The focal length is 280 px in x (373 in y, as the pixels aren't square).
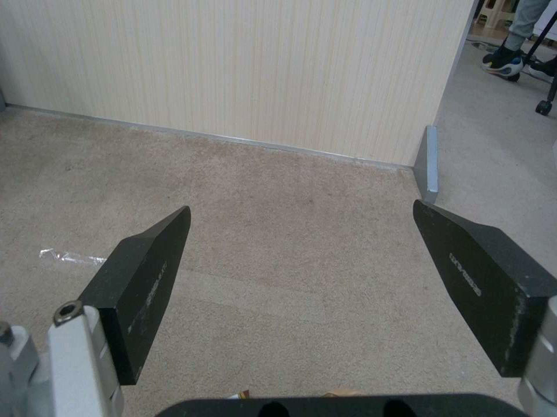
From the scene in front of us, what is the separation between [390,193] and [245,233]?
42.4 centimetres

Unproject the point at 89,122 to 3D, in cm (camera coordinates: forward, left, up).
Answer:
(85.7, 58.2, 20.0)

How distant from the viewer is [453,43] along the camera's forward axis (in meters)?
0.725

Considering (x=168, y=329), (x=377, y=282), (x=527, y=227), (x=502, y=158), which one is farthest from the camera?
(x=502, y=158)

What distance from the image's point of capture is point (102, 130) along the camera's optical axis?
83.3 cm

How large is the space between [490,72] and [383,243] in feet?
6.236

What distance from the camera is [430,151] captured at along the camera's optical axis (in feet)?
2.607

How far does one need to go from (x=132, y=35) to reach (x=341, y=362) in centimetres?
79.6

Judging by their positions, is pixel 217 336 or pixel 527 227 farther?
pixel 527 227

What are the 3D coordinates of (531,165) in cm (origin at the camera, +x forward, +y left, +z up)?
(101.5, -92.3, 12.0)

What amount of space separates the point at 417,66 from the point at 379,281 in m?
0.473

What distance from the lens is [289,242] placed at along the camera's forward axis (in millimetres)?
607

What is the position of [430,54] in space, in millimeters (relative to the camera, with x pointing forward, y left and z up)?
(739, -401, 308)

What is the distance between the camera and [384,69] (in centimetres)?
76.0

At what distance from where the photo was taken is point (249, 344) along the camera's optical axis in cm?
44.6

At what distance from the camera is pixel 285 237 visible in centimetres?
61.9

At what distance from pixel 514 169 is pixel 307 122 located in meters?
0.762

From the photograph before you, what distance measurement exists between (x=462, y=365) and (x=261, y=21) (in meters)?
0.713

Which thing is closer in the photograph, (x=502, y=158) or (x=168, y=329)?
(x=168, y=329)

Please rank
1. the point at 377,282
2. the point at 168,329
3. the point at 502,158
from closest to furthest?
the point at 168,329 < the point at 377,282 < the point at 502,158

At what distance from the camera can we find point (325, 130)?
0.845m

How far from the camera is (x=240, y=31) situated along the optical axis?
74.0cm
